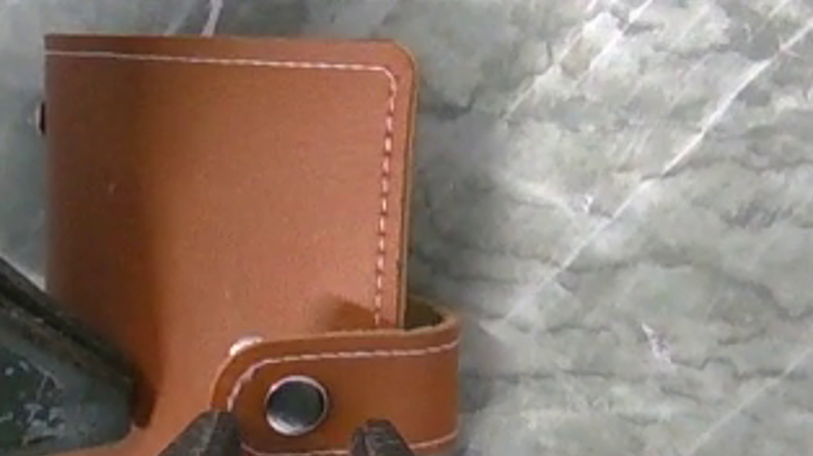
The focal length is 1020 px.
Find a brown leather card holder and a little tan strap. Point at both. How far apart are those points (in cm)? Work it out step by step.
Brown leather card holder: at (229, 174), depth ≈ 16.6 cm
Little tan strap: at (384, 371), depth ≈ 15.6 cm
Offset across the image ≈ 4.0 cm
Depth offset = 16.6 − 15.6 = 1.0 cm
Distance = √(offset across the image² + depth offset²) = √(4.0² + 1.0²) = 4.1 cm
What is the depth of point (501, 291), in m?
0.169
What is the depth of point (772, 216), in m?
0.149
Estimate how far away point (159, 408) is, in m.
0.181
